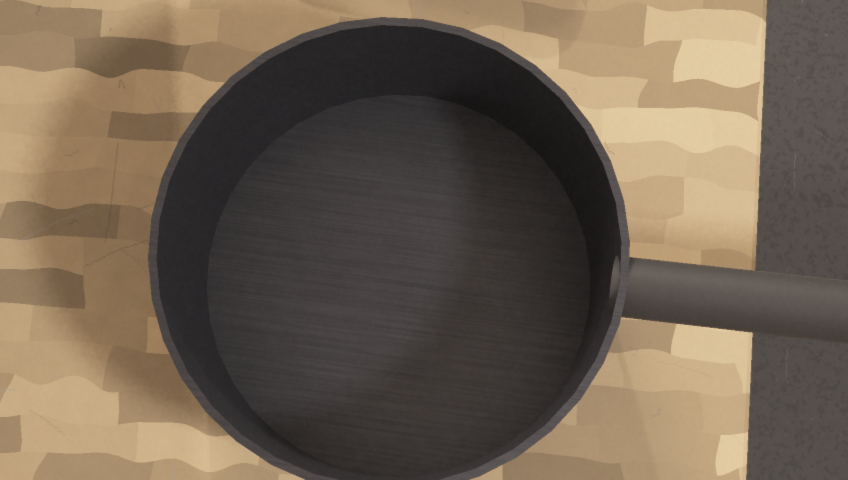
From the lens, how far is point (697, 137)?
24.24 inches

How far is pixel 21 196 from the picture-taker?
61.8cm

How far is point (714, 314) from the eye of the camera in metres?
0.51

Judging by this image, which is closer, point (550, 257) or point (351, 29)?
point (351, 29)

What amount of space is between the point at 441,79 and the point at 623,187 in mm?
92

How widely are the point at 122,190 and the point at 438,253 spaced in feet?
0.45

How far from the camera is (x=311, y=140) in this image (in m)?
0.61

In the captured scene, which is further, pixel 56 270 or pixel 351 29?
pixel 56 270

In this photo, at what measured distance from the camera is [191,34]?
62.7 centimetres

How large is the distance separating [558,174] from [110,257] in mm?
190

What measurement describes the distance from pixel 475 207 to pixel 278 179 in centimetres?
8.3

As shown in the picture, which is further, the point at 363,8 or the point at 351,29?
the point at 363,8

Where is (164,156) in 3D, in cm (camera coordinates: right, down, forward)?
(-11.0, -3.5, 61.9)

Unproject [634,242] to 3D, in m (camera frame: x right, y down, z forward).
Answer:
(0.088, 0.001, 0.610)

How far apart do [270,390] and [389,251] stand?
75 millimetres

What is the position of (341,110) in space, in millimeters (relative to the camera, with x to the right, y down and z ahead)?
(-35, -55, 616)

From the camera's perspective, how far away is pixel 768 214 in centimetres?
123.0

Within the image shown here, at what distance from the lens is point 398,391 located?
1.962 ft

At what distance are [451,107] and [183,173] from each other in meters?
0.13

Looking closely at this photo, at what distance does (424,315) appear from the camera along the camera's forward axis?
603 millimetres

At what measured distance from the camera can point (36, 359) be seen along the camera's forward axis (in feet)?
1.99
